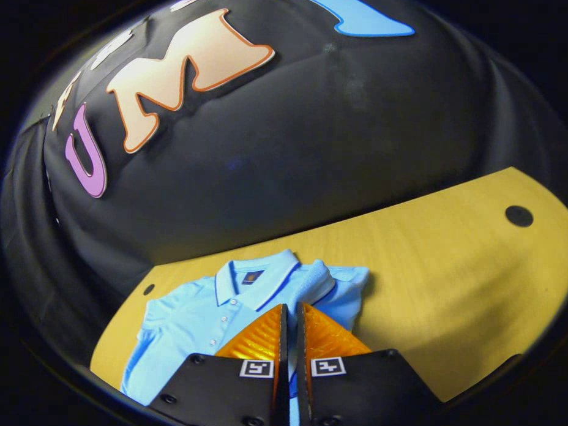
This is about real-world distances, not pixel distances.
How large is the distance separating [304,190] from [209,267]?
273mm

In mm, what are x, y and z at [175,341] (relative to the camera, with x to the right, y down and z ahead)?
(-162, 207, 191)

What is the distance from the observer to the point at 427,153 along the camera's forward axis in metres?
0.26

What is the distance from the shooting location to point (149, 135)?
28.3cm

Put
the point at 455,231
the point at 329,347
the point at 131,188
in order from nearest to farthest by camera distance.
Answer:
1. the point at 329,347
2. the point at 455,231
3. the point at 131,188

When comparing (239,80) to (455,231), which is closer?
(455,231)

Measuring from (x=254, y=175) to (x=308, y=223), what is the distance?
137 mm

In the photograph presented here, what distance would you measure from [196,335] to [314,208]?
0.30 m

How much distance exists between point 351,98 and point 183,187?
343mm

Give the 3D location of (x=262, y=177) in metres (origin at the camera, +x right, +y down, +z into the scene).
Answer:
(-0.035, -0.066, 0.319)

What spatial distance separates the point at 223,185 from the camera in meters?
0.33

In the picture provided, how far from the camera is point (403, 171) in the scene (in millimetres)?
281

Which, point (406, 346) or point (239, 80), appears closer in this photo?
point (406, 346)

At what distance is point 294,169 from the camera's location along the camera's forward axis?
306mm

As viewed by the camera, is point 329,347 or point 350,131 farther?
point 350,131

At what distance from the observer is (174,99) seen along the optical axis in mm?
251

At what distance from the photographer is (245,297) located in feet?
0.85

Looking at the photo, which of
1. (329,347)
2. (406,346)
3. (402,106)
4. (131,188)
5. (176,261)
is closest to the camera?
(329,347)

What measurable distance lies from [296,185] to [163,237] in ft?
1.18

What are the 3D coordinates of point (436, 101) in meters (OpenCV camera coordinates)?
(0.257, -0.223, 0.203)

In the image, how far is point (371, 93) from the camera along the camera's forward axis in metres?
0.22

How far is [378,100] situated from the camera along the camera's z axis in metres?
0.23

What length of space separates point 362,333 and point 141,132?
49.7 centimetres
